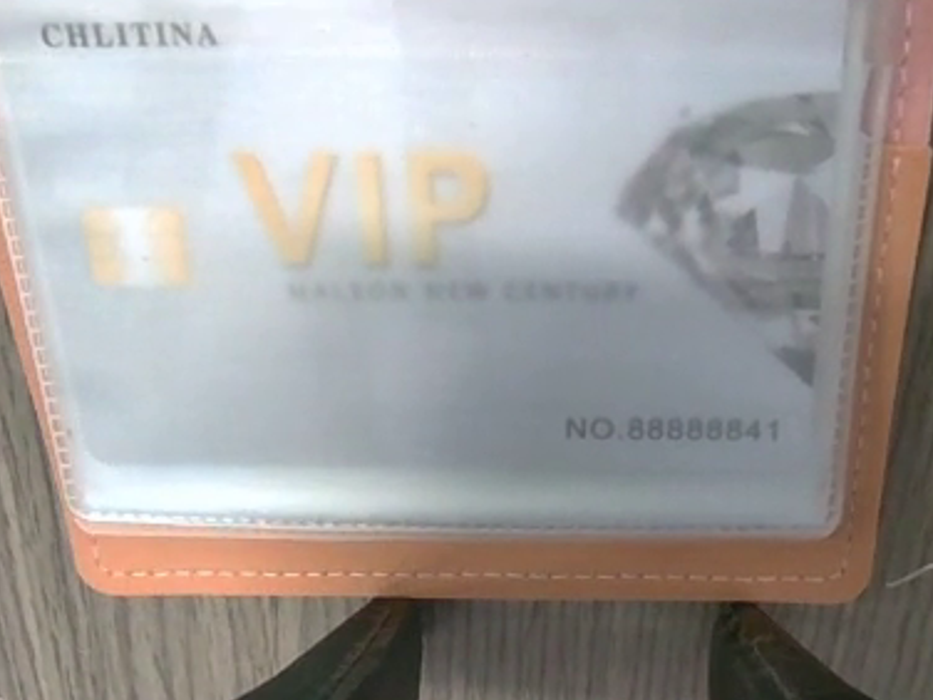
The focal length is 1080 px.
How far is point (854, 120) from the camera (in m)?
0.108
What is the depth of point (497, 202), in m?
0.113
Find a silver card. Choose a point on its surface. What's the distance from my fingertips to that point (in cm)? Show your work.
Where the fingertips would meet: pixel (555, 623), depth ≈ 14.9 cm
Silver card: pixel (433, 207), depth ≈ 11.4 cm
Forward = object depth − fingertip depth = 11.4 − 14.9 = -3.5 cm
Right of the fingertips ≈ -1.2 cm
Down from the fingertips ≈ -4.8 cm
Distance = √(forward² + right² + down²) = √((-3.5)² + (-1.2)² + (-4.8)²) = 6.1 cm
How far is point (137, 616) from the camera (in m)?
0.155
